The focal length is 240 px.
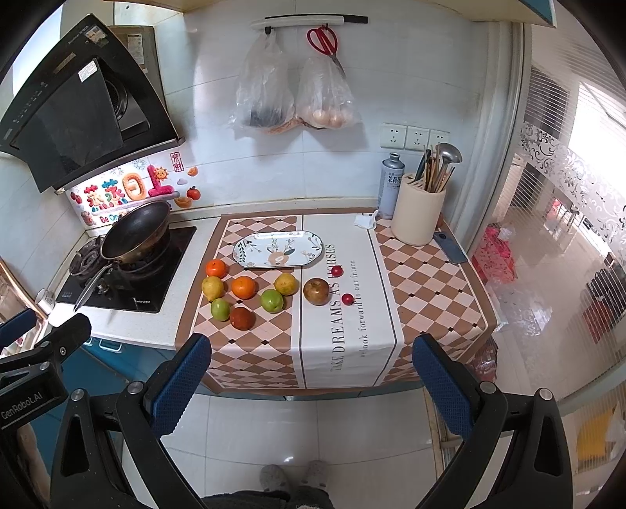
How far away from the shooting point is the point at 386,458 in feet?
2.856

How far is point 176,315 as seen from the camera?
1.960 ft

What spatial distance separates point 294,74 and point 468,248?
89.2cm

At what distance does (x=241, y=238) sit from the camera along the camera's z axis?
77.5cm

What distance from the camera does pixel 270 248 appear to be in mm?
761

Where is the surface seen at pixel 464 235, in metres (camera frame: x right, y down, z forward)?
(0.623, -0.123, 0.837)

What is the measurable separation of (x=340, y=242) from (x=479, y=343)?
1.832ft

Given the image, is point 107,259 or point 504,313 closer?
point 107,259

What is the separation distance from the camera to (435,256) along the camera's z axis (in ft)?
2.358

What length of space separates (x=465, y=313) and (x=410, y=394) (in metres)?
0.795

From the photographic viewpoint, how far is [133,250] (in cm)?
58.0

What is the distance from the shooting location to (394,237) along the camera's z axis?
0.790 m

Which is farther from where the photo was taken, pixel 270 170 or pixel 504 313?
pixel 504 313

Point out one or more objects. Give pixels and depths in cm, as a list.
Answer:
- plate (305, 257): 72.5 cm
- cloth (340, 333): 55.4 cm

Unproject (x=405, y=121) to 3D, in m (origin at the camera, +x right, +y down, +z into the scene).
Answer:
(0.318, -0.484, 0.662)

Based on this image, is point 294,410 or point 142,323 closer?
point 142,323

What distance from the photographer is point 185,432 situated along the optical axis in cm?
95.7

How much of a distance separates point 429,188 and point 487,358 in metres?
0.900
